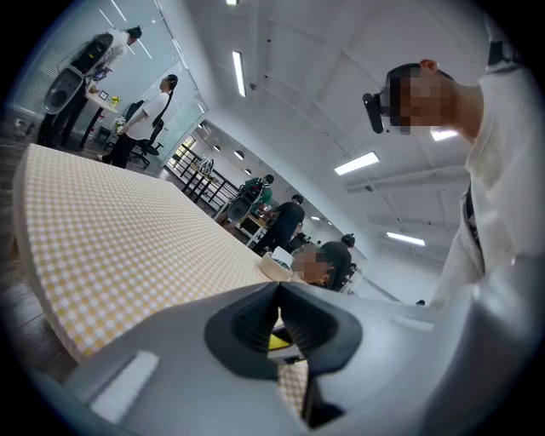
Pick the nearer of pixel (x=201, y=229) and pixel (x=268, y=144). pixel (x=201, y=229)
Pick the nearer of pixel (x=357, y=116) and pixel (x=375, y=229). pixel (x=357, y=116)
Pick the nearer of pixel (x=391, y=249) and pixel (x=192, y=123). pixel (x=192, y=123)
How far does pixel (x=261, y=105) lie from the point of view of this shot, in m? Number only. 3.35
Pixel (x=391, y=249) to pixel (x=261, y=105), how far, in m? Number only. 6.93
